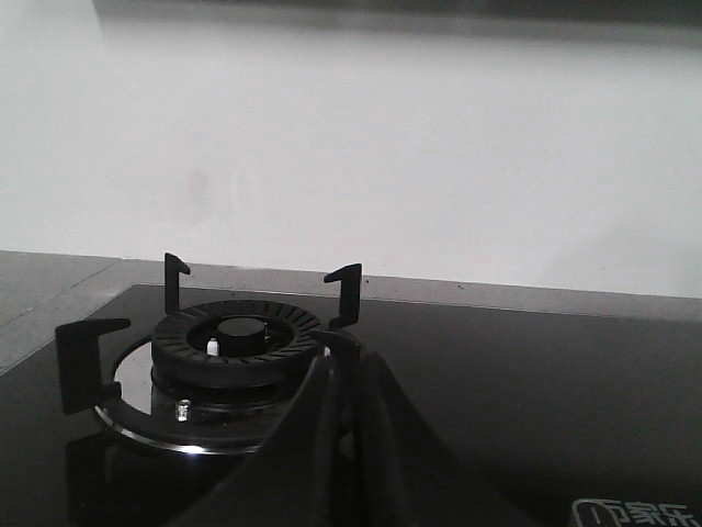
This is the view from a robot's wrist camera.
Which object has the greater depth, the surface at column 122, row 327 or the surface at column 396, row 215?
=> The surface at column 396, row 215
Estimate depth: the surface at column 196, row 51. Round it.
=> 0.56 m
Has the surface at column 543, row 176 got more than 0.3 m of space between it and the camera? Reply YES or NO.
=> YES
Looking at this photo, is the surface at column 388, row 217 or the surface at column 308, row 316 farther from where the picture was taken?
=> The surface at column 388, row 217
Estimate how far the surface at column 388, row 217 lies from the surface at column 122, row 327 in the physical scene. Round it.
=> 0.35 m
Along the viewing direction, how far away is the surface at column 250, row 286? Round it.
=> 0.56 m
